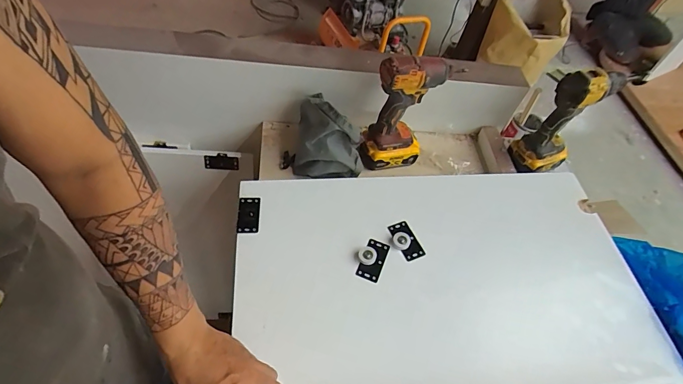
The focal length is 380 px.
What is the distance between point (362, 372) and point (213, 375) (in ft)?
0.709

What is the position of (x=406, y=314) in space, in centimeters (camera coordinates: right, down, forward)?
(10.2, 19.2, 60.0)

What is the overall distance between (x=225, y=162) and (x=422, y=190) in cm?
44.8

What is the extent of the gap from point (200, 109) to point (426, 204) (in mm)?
507

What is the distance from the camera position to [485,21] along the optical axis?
2315 millimetres

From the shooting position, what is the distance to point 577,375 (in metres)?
0.565

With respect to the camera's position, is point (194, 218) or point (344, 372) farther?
point (194, 218)

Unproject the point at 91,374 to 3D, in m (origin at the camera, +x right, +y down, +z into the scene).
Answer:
(-0.212, 0.155, 0.325)

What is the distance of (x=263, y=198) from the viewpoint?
2.277 ft

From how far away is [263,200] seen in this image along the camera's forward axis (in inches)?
27.21

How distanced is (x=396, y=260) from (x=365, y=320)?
0.381 ft

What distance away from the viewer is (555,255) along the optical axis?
0.684 m

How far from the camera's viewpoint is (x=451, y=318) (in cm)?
59.9

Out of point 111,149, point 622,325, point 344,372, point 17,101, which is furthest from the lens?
point 622,325

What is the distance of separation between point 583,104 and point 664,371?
0.457 metres

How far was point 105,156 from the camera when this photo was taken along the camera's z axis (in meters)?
0.335

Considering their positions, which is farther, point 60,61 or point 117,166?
point 117,166

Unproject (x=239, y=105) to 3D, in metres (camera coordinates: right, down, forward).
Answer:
(-0.215, -0.183, 0.806)

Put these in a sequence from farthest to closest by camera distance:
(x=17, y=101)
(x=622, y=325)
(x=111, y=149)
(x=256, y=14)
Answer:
(x=256, y=14), (x=622, y=325), (x=111, y=149), (x=17, y=101)

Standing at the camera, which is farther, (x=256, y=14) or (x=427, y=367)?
(x=256, y=14)

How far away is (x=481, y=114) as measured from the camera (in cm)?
90.5

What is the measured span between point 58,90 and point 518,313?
2.139ft

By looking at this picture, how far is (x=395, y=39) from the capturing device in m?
1.902
